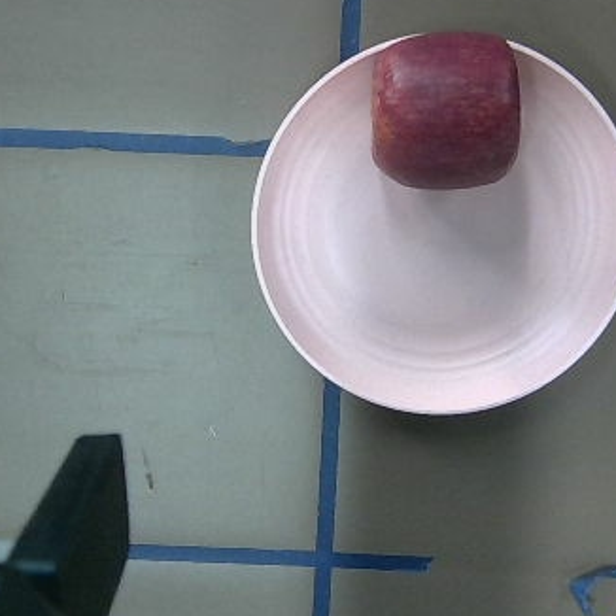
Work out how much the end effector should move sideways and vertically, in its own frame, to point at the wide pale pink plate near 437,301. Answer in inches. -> right by 1.6 in and down by 2.3 in
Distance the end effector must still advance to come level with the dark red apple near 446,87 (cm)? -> about 24.2 cm
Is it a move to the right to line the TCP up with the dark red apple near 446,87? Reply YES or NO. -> YES
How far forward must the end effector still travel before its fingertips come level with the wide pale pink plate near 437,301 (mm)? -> about 313 mm
